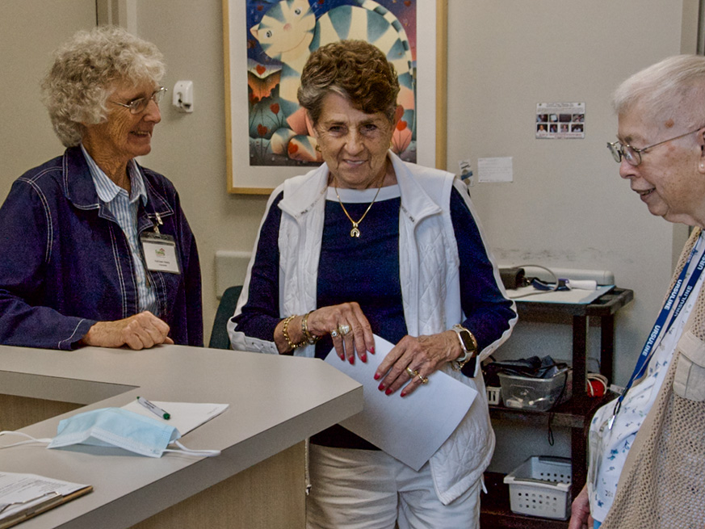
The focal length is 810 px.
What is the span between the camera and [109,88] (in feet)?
6.52

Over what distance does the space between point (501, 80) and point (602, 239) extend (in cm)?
82

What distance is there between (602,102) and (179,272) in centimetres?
207

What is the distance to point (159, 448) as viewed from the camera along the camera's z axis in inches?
45.3

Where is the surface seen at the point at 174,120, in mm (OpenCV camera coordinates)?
(-897, -726, 4085)

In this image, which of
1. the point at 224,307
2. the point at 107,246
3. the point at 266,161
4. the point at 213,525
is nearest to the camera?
the point at 213,525

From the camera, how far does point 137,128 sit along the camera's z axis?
6.71 ft

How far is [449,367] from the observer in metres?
1.93

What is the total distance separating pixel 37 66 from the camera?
3590 millimetres

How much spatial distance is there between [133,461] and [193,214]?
10.0 ft

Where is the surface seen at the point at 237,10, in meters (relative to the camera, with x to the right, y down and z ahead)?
(-0.55, -1.22, 3.86)

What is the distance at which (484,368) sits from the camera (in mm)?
3302

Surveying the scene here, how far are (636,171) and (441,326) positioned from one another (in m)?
0.63

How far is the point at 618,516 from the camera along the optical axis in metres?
1.49

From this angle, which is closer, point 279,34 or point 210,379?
point 210,379

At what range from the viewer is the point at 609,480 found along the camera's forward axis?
157cm

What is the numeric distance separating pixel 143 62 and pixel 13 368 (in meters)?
0.84

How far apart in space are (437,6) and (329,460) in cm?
227

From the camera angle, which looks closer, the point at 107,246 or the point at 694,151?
the point at 694,151

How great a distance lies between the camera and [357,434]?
6.26 ft

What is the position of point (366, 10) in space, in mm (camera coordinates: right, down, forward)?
(62, -1138, 3619)

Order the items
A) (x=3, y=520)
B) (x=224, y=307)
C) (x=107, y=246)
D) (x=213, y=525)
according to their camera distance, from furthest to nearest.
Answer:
(x=224, y=307) > (x=107, y=246) > (x=213, y=525) > (x=3, y=520)

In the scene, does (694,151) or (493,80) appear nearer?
(694,151)
